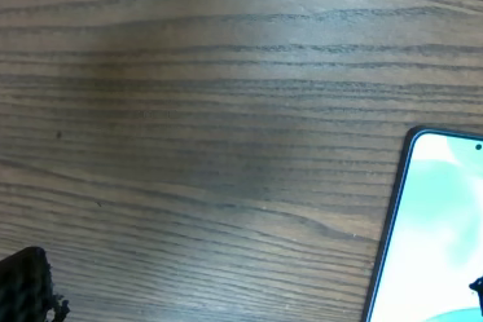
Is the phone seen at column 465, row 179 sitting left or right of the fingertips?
right

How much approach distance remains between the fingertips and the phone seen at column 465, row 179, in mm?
122

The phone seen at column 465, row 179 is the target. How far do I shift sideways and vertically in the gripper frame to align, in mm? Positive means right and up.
(112, -55)

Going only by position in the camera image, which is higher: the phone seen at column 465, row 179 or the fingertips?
the phone seen at column 465, row 179

